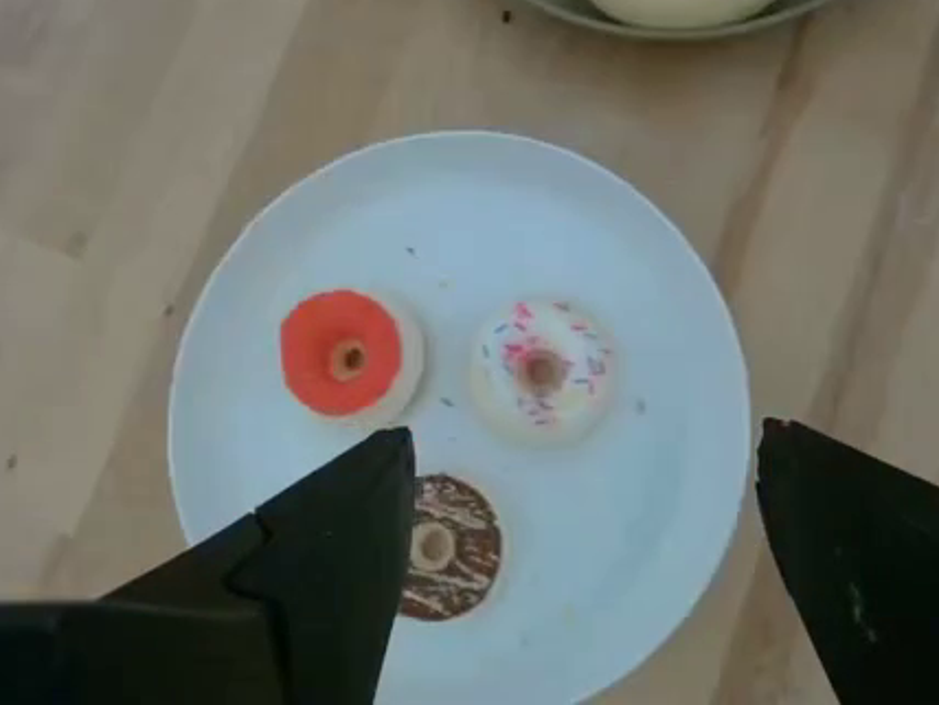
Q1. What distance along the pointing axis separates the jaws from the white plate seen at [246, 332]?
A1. roughly 14.7cm

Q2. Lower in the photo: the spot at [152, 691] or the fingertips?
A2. the spot at [152, 691]

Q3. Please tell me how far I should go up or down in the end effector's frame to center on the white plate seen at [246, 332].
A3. 4.0cm down

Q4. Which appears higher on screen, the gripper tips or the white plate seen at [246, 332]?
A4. the white plate seen at [246, 332]

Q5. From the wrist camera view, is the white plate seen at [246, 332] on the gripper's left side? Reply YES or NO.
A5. YES

